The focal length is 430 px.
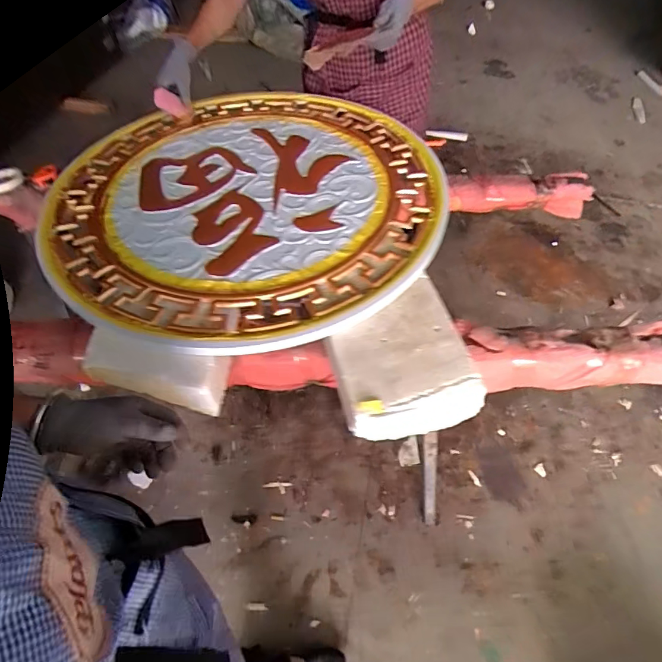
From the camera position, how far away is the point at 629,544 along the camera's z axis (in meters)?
1.296

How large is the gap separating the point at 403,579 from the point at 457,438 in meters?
0.460

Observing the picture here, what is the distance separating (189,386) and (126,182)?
54.3cm

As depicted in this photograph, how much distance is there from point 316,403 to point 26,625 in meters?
1.331

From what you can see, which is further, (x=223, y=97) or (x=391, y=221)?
(x=223, y=97)

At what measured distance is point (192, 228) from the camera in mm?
853

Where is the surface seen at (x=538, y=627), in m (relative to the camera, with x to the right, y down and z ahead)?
(0.551, 0.788, 1.153)

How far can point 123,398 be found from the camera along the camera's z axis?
0.499m

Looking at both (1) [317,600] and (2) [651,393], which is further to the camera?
(2) [651,393]

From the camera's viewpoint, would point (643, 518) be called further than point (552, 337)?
Yes

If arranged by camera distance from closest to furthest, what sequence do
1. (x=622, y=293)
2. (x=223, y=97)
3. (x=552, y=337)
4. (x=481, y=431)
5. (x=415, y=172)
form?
(x=552, y=337), (x=415, y=172), (x=223, y=97), (x=481, y=431), (x=622, y=293)

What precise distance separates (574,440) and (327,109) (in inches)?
51.36

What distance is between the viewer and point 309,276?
2.488ft

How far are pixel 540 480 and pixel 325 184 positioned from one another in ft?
3.771

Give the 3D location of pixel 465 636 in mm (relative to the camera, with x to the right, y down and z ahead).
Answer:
(352, 802, 1142)

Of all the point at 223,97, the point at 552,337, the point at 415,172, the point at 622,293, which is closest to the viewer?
the point at 552,337

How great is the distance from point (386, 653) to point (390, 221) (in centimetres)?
109.1

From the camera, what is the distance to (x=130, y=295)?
743 mm

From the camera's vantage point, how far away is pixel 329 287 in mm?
745

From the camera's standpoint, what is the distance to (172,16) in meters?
2.318

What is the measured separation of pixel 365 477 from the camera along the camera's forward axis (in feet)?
4.596

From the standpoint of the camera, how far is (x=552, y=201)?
1.131m

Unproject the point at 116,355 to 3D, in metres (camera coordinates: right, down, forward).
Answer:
(-0.334, 0.038, 0.677)
